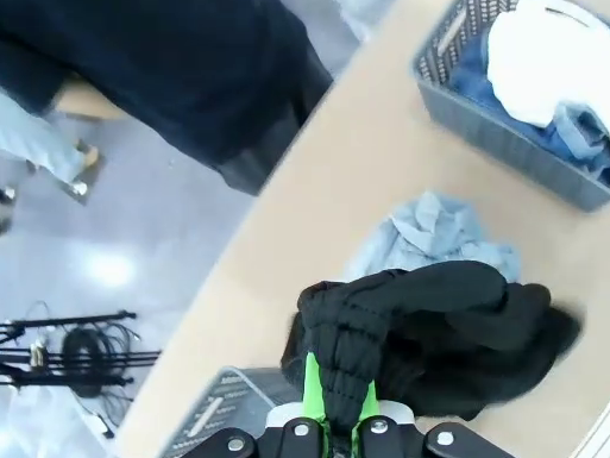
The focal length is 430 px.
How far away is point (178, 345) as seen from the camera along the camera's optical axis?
0.679 m

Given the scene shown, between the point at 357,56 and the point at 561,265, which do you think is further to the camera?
the point at 357,56

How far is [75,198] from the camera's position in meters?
2.119

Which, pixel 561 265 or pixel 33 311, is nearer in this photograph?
pixel 561 265

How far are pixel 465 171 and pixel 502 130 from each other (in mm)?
122

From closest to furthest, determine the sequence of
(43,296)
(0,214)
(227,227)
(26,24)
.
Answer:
(26,24), (227,227), (43,296), (0,214)

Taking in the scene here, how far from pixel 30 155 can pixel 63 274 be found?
67.8 centimetres

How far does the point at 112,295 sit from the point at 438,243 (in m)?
1.780

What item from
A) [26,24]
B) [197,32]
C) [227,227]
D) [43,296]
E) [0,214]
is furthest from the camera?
[0,214]

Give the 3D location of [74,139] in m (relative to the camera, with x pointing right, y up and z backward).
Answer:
(-1.323, 0.515, -2.186)

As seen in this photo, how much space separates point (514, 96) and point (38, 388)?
7.728ft

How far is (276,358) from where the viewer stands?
0.614 m

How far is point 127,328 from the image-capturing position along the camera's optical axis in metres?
1.818

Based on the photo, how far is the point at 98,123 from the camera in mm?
2159

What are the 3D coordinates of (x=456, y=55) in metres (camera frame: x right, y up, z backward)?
(0.217, 0.256, -0.567)

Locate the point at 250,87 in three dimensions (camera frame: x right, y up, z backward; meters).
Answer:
(-0.095, 0.242, -0.705)

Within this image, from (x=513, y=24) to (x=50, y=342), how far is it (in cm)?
244.4

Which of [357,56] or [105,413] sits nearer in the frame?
[357,56]

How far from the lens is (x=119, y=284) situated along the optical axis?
6.180 ft

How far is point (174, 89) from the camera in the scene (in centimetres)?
61.9

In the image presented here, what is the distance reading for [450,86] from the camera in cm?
56.2

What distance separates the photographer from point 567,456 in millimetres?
438

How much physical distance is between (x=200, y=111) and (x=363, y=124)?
271 millimetres
